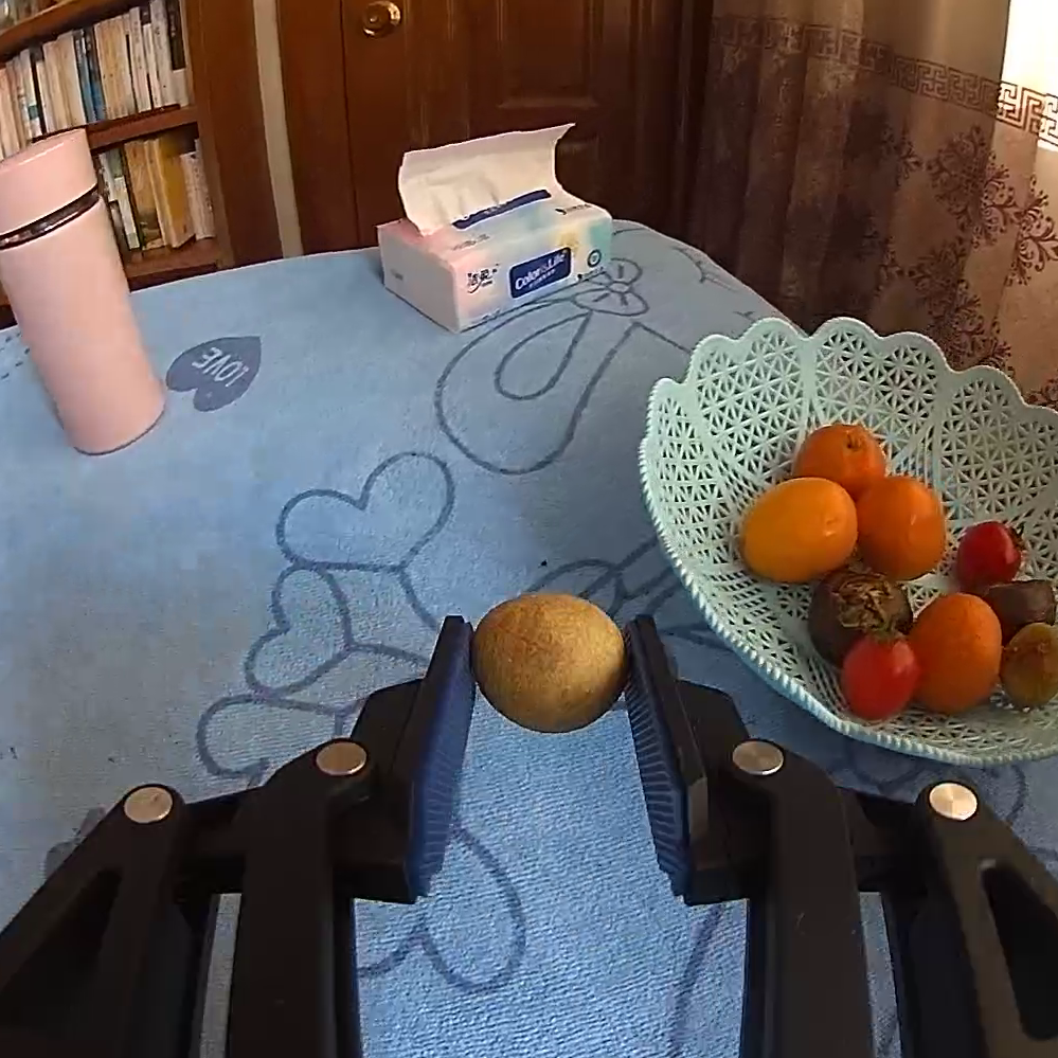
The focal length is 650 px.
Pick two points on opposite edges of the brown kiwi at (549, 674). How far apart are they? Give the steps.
Actual size ≈ 2.6 cm
Endpoints: (549, 592), (549, 733)
Size in pixels = 733 - 592 = 141 px
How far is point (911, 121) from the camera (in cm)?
66.8
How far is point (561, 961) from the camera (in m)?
0.137
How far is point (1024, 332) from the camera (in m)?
0.508
